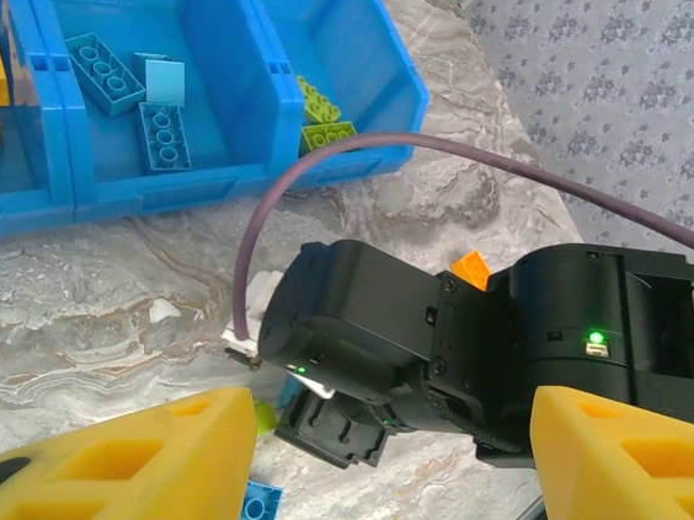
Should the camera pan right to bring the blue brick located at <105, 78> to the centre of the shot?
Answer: no
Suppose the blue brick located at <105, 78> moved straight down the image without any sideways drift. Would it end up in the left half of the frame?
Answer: yes
